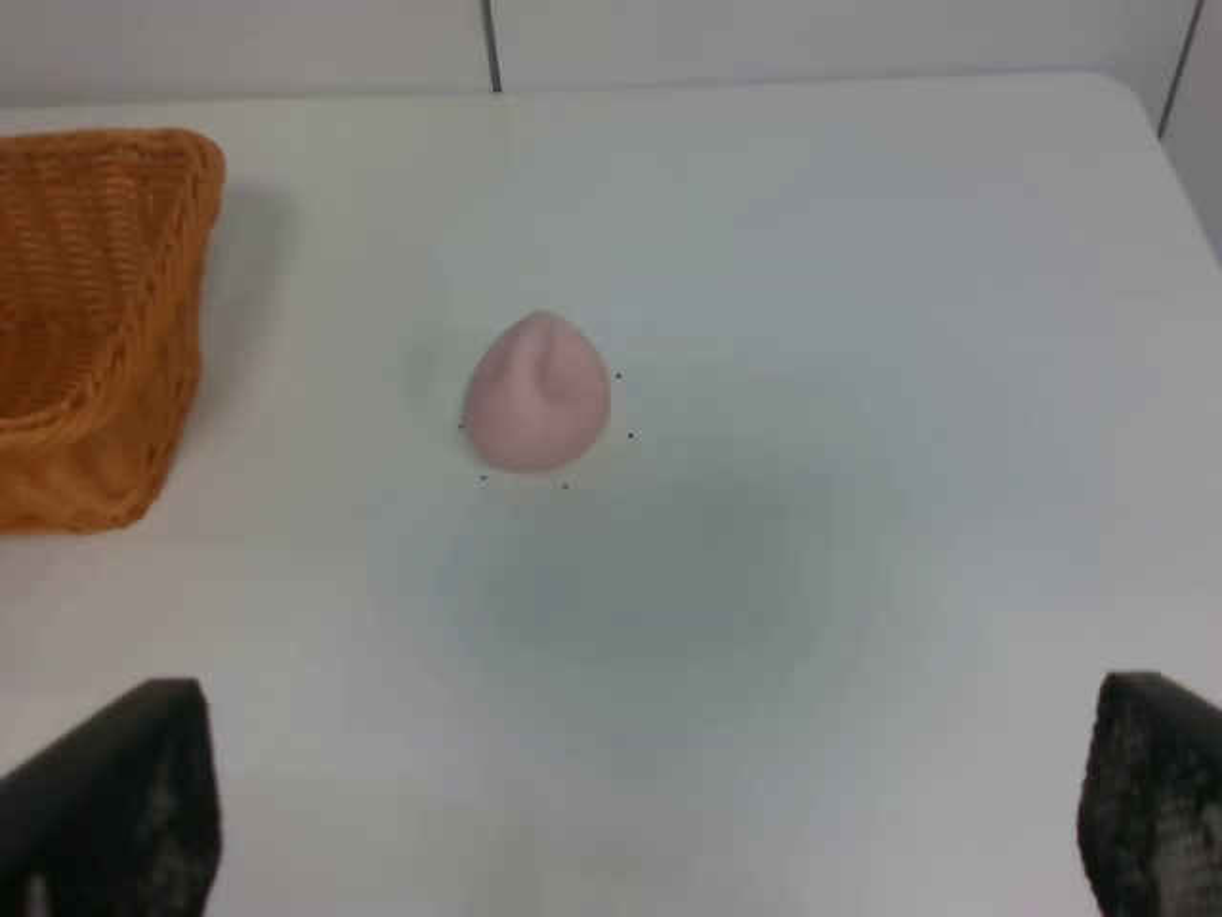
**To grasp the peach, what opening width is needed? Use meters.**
0.068

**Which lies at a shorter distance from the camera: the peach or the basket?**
peach

